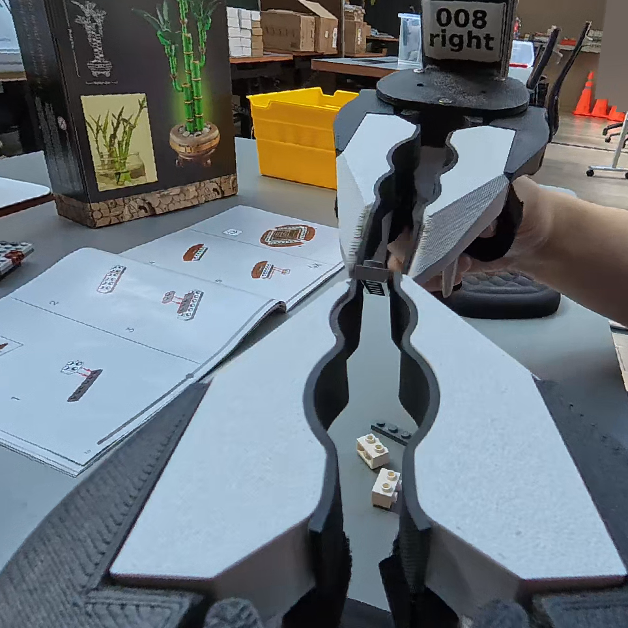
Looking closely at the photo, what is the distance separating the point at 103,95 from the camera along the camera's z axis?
51.2 centimetres

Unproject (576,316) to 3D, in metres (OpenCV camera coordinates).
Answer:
(0.224, 0.002, 0.419)

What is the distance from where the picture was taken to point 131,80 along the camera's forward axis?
1.730ft

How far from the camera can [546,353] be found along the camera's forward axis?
367 mm

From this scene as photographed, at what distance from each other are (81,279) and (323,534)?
393 millimetres

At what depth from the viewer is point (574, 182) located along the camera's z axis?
4112 millimetres

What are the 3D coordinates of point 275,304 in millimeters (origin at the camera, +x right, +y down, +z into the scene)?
(-25, -7, 394)

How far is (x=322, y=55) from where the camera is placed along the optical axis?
15.583 ft

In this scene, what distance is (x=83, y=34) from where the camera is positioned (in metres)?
0.484

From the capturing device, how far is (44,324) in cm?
38.0

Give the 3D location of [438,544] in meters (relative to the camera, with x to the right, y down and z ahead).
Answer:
(0.017, 0.030, 0.067)

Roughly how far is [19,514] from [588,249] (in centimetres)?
33.9

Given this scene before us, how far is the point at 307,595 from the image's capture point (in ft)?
0.607

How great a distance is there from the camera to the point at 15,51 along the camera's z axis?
1.786ft
